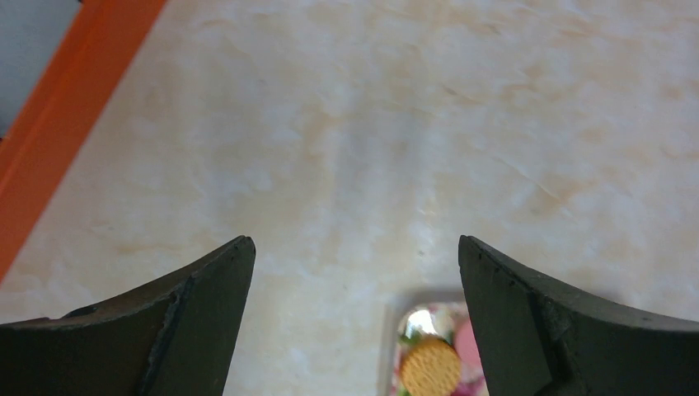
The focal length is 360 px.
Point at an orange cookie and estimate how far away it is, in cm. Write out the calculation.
Position in the image: (430, 367)
Endpoints: (401, 367), (460, 367)
Apparent span = 460 - 401 = 59 px
Actual span ≈ 4.9 cm
Depth = focal length * actual span / apparent span = 360 * 4.9 / 59 = 29.9 cm
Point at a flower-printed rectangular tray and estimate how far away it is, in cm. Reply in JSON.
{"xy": [433, 319], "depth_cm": 28.4}
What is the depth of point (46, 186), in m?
0.221
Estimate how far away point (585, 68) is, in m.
0.276
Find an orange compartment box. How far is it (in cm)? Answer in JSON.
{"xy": [112, 22], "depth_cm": 18.9}
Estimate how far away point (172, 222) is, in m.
0.247
